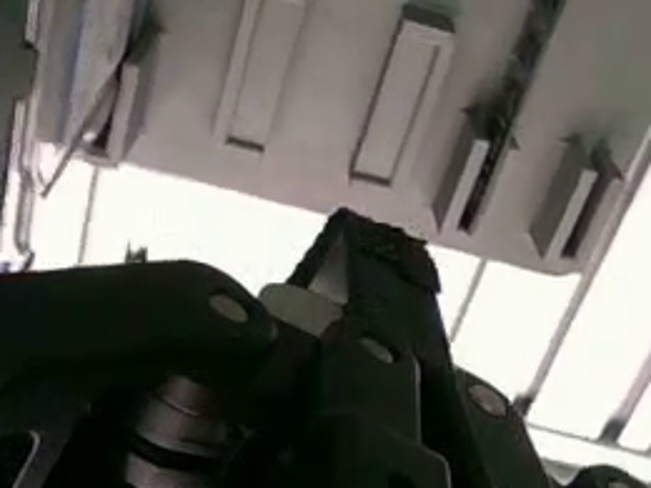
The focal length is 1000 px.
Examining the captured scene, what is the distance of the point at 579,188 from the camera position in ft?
1.041

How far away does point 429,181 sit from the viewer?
0.338 m

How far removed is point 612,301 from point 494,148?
0.094 metres

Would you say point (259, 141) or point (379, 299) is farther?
point (259, 141)

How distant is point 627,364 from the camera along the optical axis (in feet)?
1.256

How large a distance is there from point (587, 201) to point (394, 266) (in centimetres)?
18.9

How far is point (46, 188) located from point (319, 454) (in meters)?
0.145

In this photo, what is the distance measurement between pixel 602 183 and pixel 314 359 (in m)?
0.225

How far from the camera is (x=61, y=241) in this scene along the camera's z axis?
36.2cm

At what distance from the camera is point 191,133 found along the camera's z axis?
33.3 centimetres

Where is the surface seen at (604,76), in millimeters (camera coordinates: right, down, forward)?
(89, -53, 325)

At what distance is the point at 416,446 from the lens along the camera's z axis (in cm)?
9.7

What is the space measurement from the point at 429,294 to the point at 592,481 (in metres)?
0.040

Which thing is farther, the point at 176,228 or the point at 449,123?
the point at 176,228

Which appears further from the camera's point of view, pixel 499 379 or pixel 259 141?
pixel 499 379

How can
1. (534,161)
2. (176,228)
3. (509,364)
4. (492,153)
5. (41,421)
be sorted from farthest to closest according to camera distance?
(509,364) > (176,228) > (534,161) > (492,153) > (41,421)

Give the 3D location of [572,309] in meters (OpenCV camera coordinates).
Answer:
(0.092, 0.025, 0.373)

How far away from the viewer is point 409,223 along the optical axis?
1.136ft

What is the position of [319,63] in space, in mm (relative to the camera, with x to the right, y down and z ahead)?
(-2, -56, 321)

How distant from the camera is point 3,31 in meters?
0.170

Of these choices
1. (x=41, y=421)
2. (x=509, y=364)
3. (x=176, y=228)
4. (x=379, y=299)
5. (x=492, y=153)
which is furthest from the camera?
(x=509, y=364)

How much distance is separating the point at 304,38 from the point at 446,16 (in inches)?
1.76

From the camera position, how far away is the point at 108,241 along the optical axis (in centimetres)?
36.2
